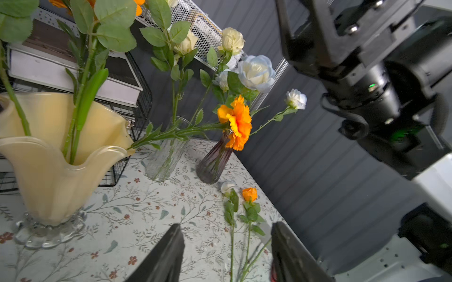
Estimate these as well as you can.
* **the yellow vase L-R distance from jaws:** 219 mm left
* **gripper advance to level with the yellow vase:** 96 mm
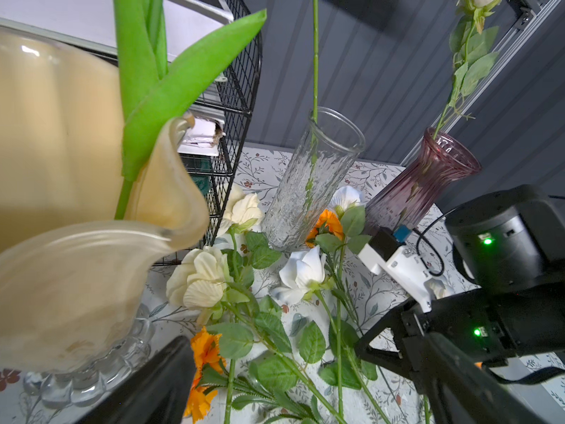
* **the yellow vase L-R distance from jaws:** 72 mm left
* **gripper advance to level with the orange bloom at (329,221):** 285 mm
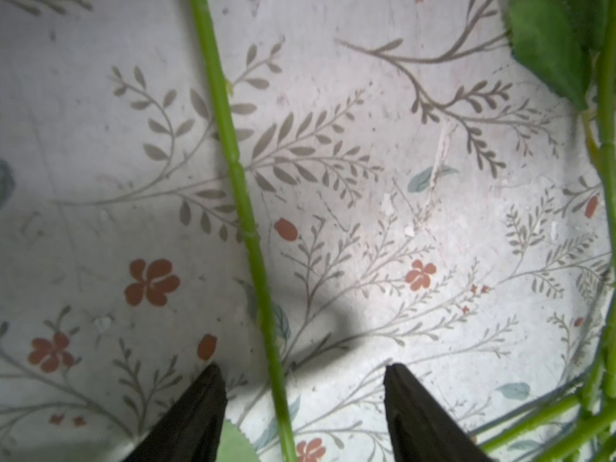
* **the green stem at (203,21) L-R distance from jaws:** 29 mm left
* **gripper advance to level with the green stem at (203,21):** 30 mm
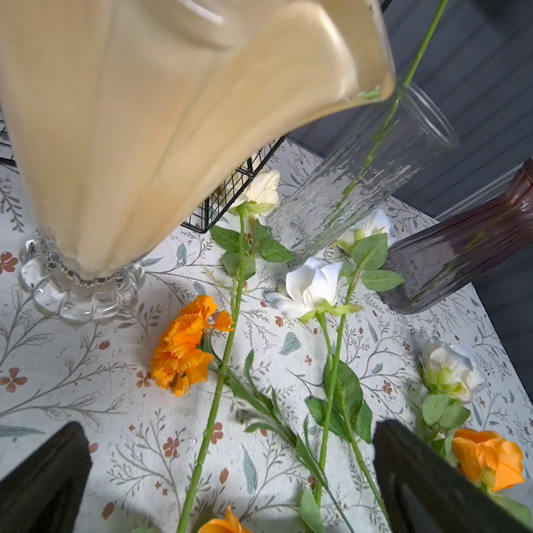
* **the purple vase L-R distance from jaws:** 282 mm right
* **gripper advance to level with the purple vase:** 295 mm
